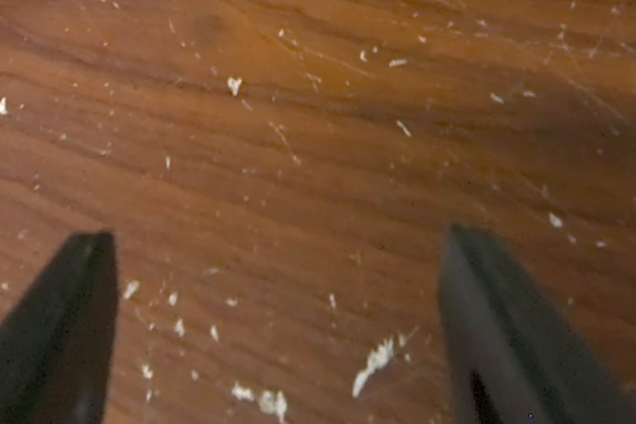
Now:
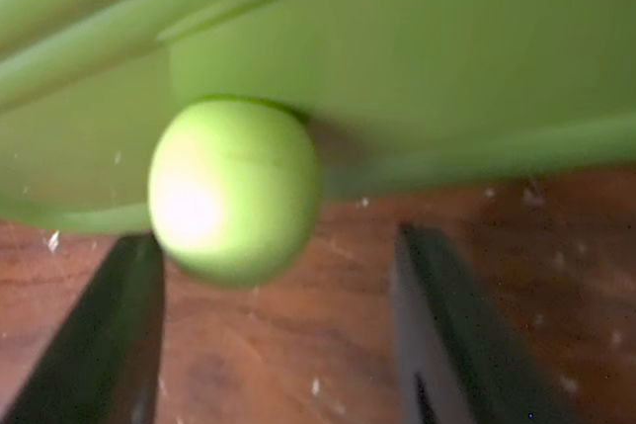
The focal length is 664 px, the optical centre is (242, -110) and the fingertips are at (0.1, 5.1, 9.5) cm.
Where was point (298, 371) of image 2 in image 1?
[272, 27]
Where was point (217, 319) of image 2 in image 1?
out of view
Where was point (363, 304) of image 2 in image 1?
[321, 2]
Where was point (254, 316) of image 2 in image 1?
out of view
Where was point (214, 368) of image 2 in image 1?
[213, 21]
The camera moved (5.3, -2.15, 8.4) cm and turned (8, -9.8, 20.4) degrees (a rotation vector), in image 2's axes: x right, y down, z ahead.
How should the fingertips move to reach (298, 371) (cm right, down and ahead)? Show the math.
Match in image 1: (272, 27)
Lens distortion: small
Corrected for the turn = (272, 27) rotated by (-8, 9.8, -20.4) degrees = (456, 89)
Parallax in y = 89 - 371 = -282 px
Pixels from centre = 89 - (-110) = 199 px
Depth = (focal length * move down - pixels from centre * move ahead) / parallax = (664 * (-2.15) - 199 * 8.4) / (-282) = (-1427.6 - 1671.6) / (-282) = -3099.2 / (-282) = 11.0 cm
Right of the camera ≈ 0.9 cm
Down from the camera ≈ 7.4 cm
Offset = (right, down, depth) - fingertips = (0.9, 7.4, 11.0) - (0.1, 5.1, 9.5) = (0.8, 2.3, 1.5) cm
Is that point where the fingertips would close? no
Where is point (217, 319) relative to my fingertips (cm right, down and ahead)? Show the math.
Match in image 1: out of view, so can't triangulate
Depth by eye ≈ 13.3 cm
Right of the camera ≈ -0.5 cm
Down from the camera ≈ 8.0 cm
Offset = (right, down, depth) - fingertips = (-0.5, 8.0, 13.3) - (0.1, 5.1, 9.5) = (-0.6, 2.9, 3.8) cm
Is that point where the fingertips would close? no
